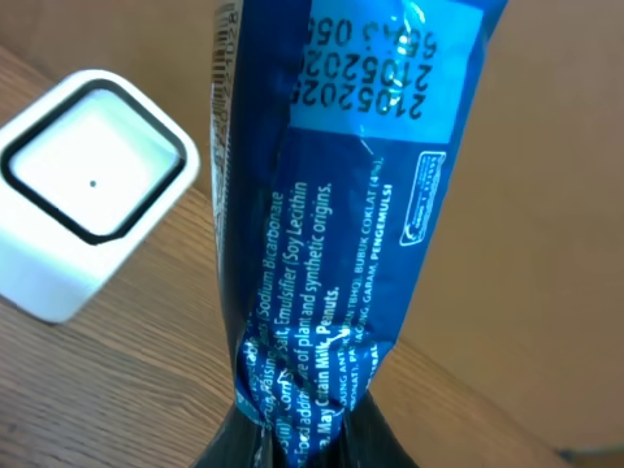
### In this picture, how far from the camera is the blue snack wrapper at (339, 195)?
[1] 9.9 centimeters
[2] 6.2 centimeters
[2]

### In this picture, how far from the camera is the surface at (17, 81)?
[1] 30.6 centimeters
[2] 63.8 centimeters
[1]

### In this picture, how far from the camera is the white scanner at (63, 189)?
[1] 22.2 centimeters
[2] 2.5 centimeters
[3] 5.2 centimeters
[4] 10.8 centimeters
[1]

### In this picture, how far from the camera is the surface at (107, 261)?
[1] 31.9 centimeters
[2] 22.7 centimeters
[2]

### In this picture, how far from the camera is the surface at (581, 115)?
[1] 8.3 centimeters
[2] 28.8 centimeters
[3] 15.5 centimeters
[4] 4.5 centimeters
[2]

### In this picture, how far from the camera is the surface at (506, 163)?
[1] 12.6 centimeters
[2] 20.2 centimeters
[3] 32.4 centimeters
[3]

